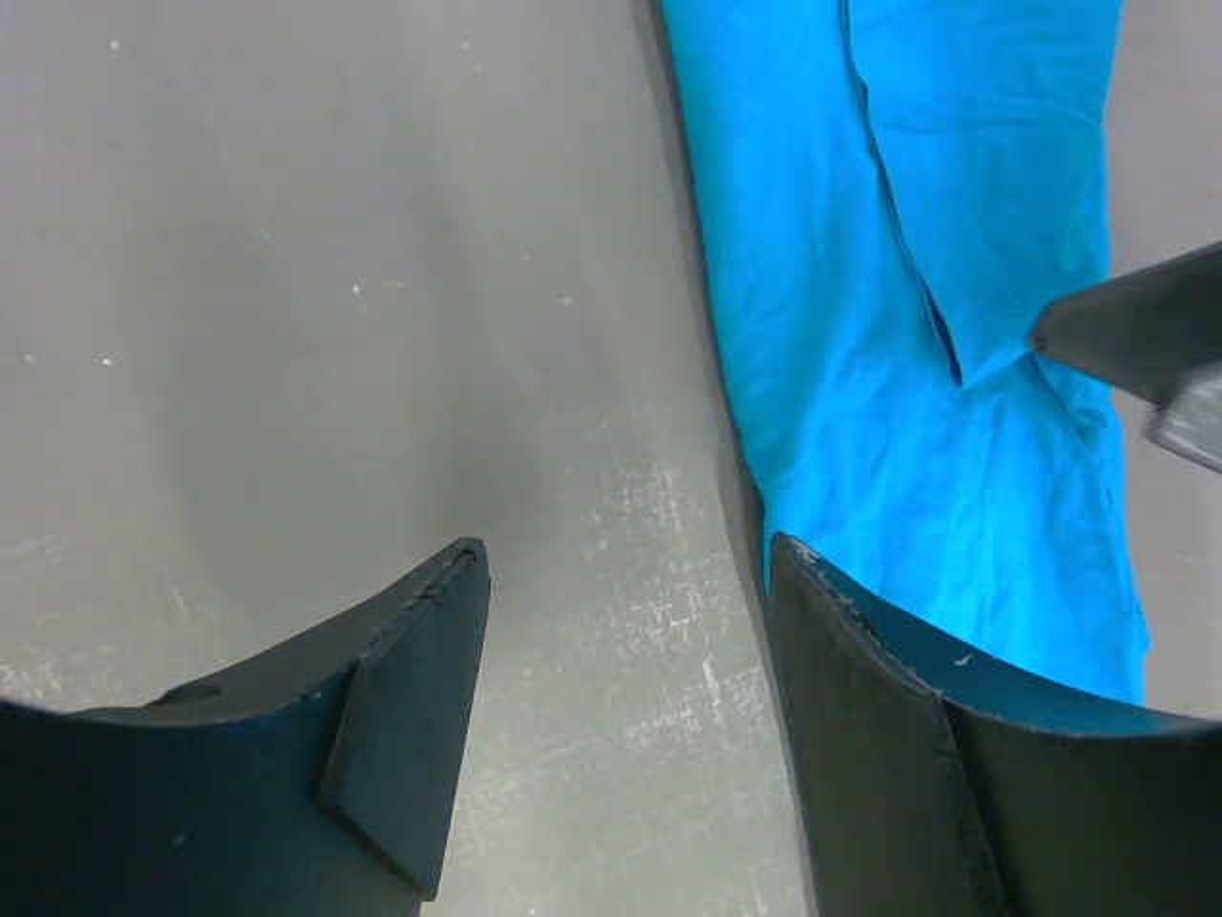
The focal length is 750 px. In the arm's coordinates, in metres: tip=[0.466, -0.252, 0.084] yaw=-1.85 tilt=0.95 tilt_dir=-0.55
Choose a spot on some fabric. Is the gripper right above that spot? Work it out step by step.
Fabric: at (898, 153)
Going straight down, the gripper lands at: (550, 536)
Offset right in the picture ≈ 0.101 m
Offset up in the picture ≈ 0.113 m
Picture right, in the arm's axes = (cos(yaw), sin(yaw)) = (cos(-1.85), sin(-1.85)) = (-0.276, -0.961)
Picture up, in the arm's axes = (-sin(yaw), cos(yaw)) = (0.961, -0.276)
Move = offset right × picture right + offset up × picture up = 0.101 × (-0.276, -0.961) + 0.113 × (0.961, -0.276) = (0.081, -0.128) m
Target = tip + move = (0.466, -0.252) + (0.081, -0.128) = (0.547, -0.380) m
Length of the move = √(0.081² + (-0.128)²) = 0.151 m
Lined up (within 0.02 m)? 0.151 ≥ 0.02, so no
